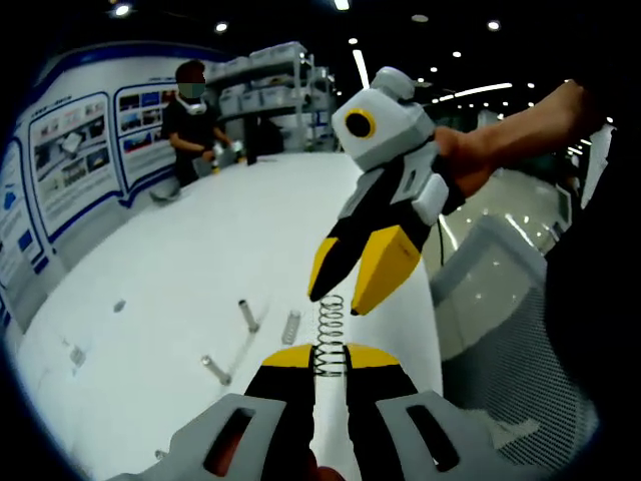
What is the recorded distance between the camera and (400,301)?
1.036ft

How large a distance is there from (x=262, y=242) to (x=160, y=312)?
27.8 cm

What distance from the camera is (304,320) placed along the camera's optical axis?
0.296 meters

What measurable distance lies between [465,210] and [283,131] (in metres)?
2.694

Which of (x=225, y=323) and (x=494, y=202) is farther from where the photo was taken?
(x=494, y=202)

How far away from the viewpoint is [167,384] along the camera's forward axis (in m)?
0.184

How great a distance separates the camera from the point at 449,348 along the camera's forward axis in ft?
0.830

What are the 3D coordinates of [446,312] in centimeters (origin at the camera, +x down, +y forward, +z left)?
(11.0, 29.8, -20.2)

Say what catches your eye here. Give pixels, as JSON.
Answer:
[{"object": "spring", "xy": [329, 323]}]

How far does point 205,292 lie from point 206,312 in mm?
52

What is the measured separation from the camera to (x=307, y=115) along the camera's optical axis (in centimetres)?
313.3

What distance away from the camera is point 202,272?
1.281 ft

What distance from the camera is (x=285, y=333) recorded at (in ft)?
0.885

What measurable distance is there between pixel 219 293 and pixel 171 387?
191mm

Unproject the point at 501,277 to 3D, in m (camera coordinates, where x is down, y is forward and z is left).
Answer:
(0.044, 0.219, -0.248)

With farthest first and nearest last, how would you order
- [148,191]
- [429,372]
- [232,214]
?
[148,191], [232,214], [429,372]

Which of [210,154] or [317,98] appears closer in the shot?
[210,154]

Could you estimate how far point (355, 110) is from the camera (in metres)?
0.141
